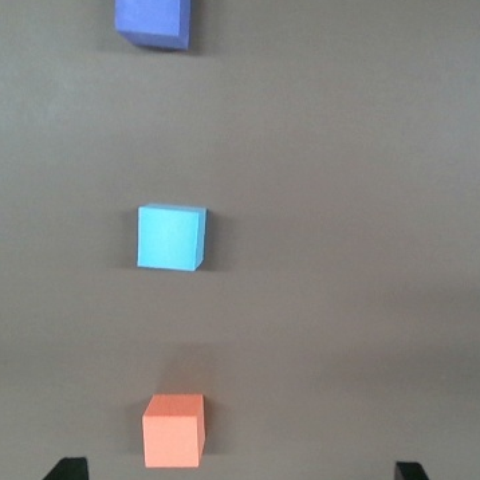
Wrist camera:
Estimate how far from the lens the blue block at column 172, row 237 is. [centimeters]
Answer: 52.5 centimeters
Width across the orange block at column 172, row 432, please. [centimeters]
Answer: 6.8 centimeters
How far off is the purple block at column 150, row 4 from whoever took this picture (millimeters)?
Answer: 476 millimeters
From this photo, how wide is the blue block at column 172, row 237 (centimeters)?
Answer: 6.7 centimeters
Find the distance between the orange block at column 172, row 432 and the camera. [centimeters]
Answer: 57.5 centimeters
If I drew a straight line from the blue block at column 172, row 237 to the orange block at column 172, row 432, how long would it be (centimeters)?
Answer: 21.8 centimeters
